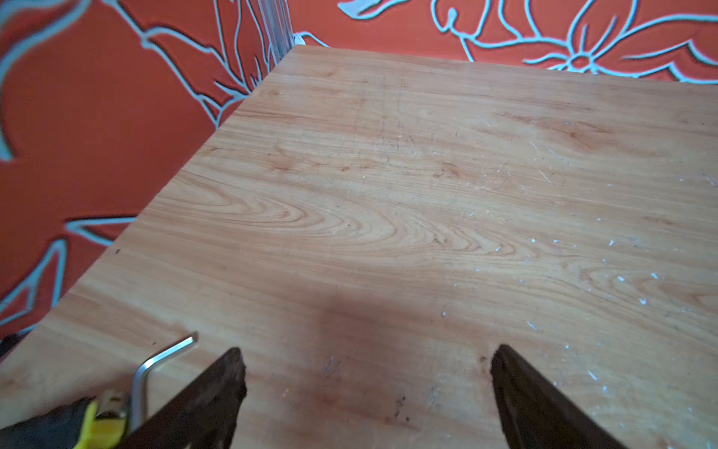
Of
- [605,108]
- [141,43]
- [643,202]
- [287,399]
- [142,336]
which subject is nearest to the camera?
[287,399]

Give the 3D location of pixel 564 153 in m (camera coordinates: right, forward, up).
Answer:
(0.221, 0.279, 0.064)

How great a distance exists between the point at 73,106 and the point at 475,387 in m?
0.386

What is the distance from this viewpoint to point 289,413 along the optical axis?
15.4 centimetres

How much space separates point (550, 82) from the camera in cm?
36.7

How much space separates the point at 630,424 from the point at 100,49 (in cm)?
48.6

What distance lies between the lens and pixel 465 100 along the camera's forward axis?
34.4 cm

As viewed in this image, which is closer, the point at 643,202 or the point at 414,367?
the point at 414,367

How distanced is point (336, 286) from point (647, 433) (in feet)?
0.667

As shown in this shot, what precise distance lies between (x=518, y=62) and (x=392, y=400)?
1.626 ft

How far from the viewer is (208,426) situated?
78mm

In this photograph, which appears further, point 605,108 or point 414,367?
point 605,108

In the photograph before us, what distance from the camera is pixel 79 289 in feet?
0.665

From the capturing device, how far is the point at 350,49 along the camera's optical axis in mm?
446

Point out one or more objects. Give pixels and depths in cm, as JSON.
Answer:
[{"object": "single hex key", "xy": [156, 362], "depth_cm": 17.0}]

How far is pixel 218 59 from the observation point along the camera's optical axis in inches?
14.42

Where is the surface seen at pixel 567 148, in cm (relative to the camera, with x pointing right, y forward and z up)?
(22.9, 28.4, 7.1)

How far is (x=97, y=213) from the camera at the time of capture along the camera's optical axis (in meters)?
0.252
